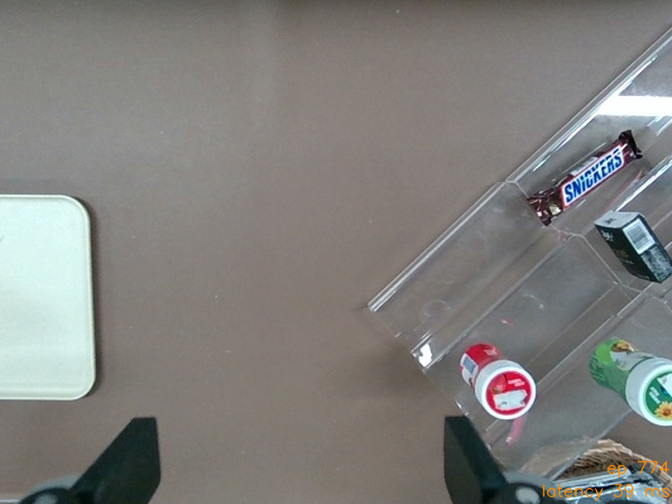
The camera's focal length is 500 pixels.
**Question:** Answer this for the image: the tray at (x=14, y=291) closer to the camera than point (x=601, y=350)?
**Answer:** No.

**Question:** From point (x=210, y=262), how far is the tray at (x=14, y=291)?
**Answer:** About 239 mm.

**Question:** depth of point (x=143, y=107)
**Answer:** About 590 mm.

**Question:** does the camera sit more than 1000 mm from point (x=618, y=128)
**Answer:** No.

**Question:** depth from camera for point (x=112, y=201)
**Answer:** About 600 mm.

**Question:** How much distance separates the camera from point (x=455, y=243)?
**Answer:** About 603 mm.

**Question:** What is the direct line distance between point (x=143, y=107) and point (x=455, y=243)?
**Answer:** About 403 mm.

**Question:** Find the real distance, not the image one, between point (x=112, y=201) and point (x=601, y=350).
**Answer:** About 560 mm.

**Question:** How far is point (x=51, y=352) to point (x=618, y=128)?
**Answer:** About 729 mm.

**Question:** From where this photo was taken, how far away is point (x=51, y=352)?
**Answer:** About 618 mm.

